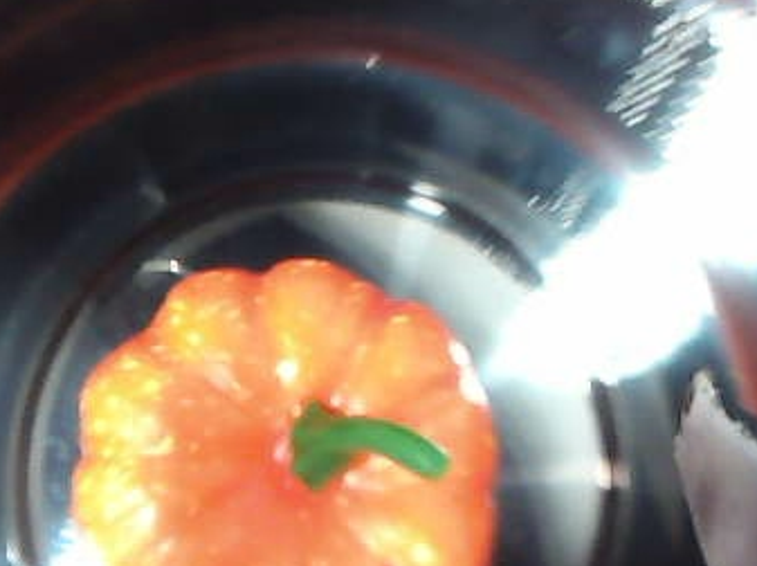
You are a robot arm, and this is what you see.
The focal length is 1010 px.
How far does the TCP still need to travel forward to reach the level of the stem in m? Reply in plain English.
Along where the gripper points, the separation between its tips and the stem is 0.026 m.

Are you pointing at the stem closely enough that the miss is under 0.05 m?
Yep

